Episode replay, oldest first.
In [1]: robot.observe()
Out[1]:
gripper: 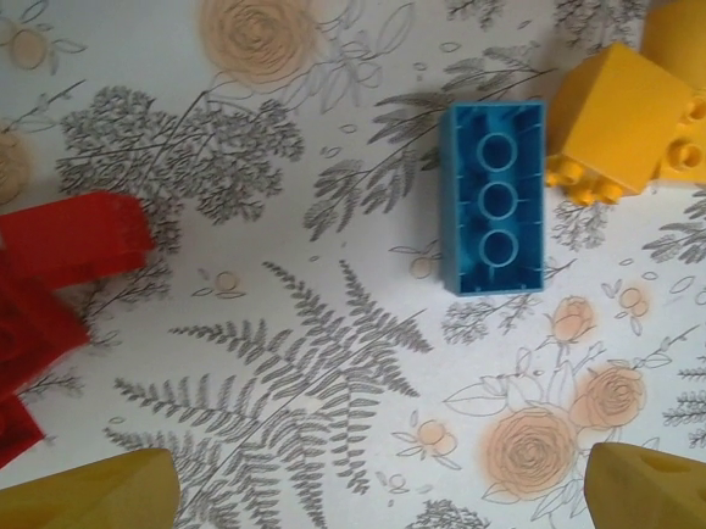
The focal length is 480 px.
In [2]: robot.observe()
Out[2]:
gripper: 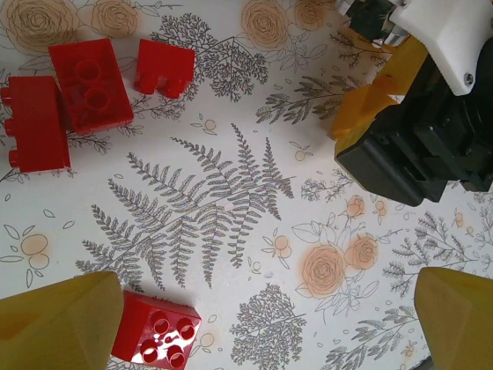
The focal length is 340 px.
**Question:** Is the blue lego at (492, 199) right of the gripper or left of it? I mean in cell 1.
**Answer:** right

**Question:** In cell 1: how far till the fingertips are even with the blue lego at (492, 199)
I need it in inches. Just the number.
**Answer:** 4

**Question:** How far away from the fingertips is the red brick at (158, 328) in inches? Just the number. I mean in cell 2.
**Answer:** 5

